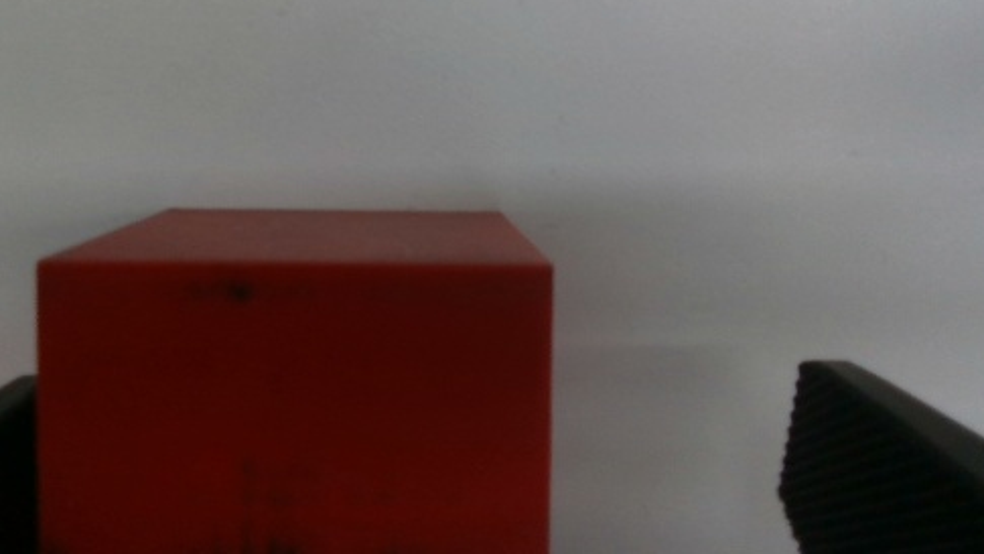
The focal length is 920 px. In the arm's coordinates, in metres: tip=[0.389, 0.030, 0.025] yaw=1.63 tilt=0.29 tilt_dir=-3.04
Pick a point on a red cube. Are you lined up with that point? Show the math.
Red cube: at (295, 382)
Going straight down, the gripper lands at: (457, 432)
Offset right in the image ≈ -0.017 m
Offset up in the image ≈ 0.013 m
Image right, in the arm's axes = (cos(yaw), sin(yaw)) = (cos(1.63), sin(1.63)) = (-0.059, 0.998)
Image up, in the arm's axes = (-sin(yaw), cos(yaw)) = (-0.998, -0.059)
Move = offset right * image right + offset up * image up = -0.017 * (-0.059, 0.998) + 0.013 * (-0.998, -0.059) = (-0.012, -0.018) m
Target = tip + move = (0.389, 0.030) + (-0.012, -0.018) = (0.377, 0.012) m
Length of the move = sqrt((-0.012)^2 + (-0.018)^2) = 0.022 m
Lined up (within 0.02 m)? 0.022 >= 0.02, so no
